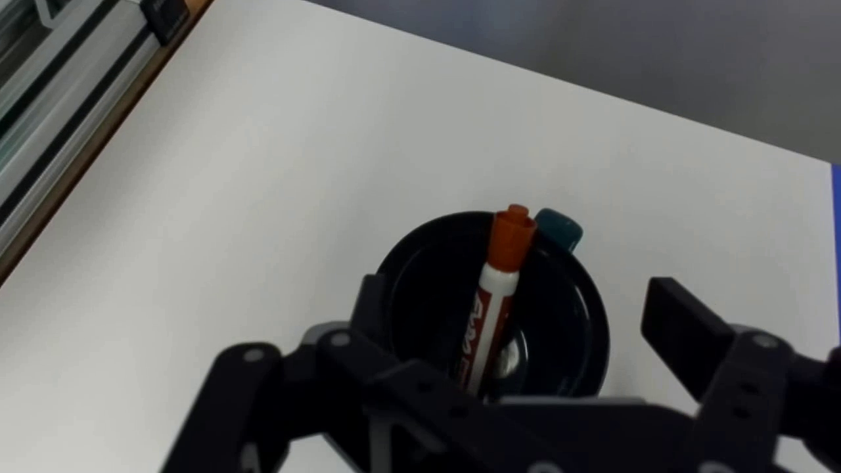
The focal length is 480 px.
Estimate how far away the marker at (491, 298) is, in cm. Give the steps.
True span ≈ 1.5 cm
Edges: (475, 293), (510, 304)
Span in pixels = √((510 - 475)² + (304 - 293)²) = 37 px
Distance from the camera = focal length · true span / span in pixels = 480 · 1.5 / 37 = 19.5 cm
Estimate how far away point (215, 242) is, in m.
0.299
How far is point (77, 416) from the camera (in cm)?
25.3
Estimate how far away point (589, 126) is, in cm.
35.8
